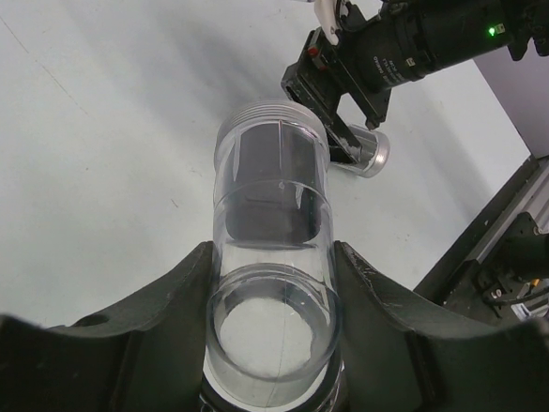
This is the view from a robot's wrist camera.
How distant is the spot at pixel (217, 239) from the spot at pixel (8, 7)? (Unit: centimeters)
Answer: Close to 34.5 centimeters.
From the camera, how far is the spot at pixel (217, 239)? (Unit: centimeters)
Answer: Estimated at 13.6 centimeters.
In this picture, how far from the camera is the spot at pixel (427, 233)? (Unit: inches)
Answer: I'd estimate 19.3 inches.
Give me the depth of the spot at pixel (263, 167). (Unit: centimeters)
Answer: It's roughly 14.6 centimeters from the lens.
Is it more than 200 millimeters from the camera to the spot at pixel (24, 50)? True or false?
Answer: True.
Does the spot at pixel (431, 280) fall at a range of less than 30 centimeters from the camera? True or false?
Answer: False.
